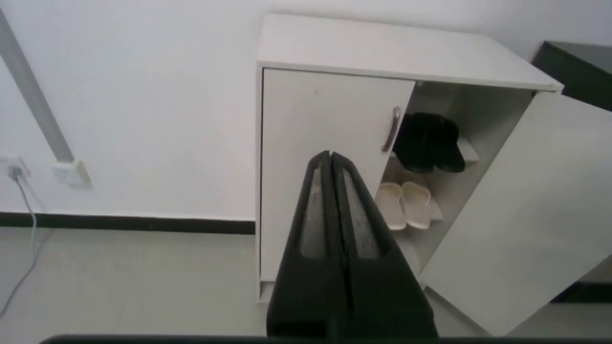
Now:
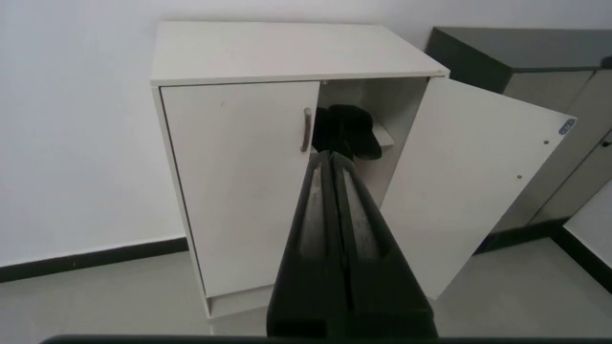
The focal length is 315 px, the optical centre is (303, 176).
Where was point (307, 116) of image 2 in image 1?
[395, 116]
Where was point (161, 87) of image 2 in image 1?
[264, 68]
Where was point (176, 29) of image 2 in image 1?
[280, 20]
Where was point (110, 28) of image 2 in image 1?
[222, 16]
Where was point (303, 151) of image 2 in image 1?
[384, 151]
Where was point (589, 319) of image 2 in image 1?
out of view
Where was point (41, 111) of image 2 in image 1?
[152, 85]
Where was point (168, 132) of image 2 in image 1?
[262, 112]
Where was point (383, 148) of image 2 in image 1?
[467, 163]
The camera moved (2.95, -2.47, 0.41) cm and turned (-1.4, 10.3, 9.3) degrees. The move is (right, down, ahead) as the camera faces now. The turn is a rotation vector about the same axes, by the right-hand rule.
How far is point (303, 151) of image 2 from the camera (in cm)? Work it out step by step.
Same point in image 1: (384, 151)
Lens distortion: small
Corrected for the turn = (384, 151) rotated by (1.4, -10.3, -9.3) degrees = (321, 136)
Shift in x = 321 - 303 = 18 px
Pixels from centre = 321 - 303 = 18 px
Depth = (focal length * move right - pixels from centre * move ahead) / shift = (315 * 2.95 - 18 * 0.41) / 18 = (929.25 - 7.38) / 18 = 921.87 / 18 = 51.2 cm
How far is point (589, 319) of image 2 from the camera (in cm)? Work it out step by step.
Same point in image 1: out of view, so can't triangulate
Depth by eye ~ 95.9 cm
